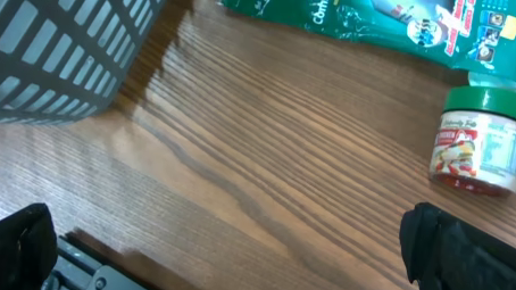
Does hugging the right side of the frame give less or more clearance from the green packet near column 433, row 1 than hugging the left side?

less

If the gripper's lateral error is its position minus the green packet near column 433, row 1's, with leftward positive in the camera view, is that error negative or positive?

positive

